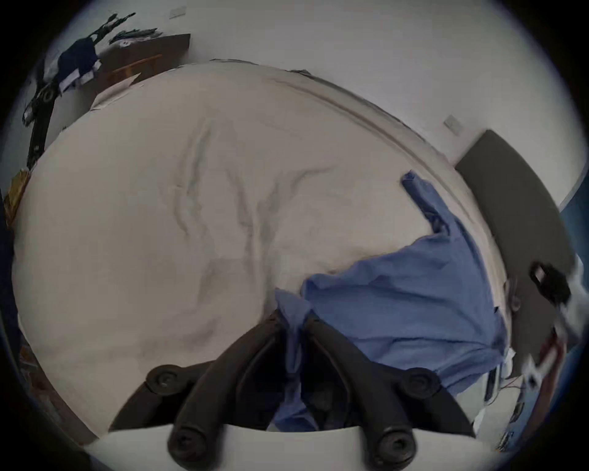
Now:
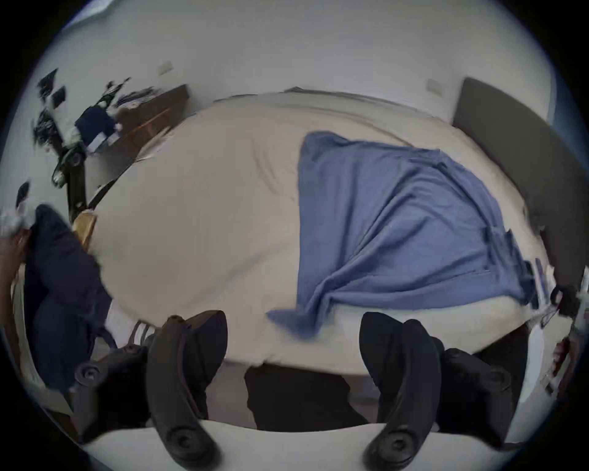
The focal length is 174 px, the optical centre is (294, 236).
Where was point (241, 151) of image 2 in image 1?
[180, 120]
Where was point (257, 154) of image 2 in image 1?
[195, 130]
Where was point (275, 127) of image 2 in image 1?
[249, 99]
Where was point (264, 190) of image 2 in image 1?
[161, 202]
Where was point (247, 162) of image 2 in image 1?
[172, 140]
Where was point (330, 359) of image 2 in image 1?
out of view
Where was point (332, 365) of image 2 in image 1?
out of view
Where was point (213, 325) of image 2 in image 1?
on the gripper
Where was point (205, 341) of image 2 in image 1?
on the gripper
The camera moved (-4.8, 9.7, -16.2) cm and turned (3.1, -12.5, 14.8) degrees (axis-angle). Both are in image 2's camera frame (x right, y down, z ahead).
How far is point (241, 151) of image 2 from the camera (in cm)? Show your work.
In image 1: (180, 120)
Lens distortion: too large to triangulate
Estimated depth ≈ 44.1 cm
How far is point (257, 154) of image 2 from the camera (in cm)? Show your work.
In image 1: (195, 130)
Lens distortion: too large to triangulate
Estimated depth ≈ 42.1 cm
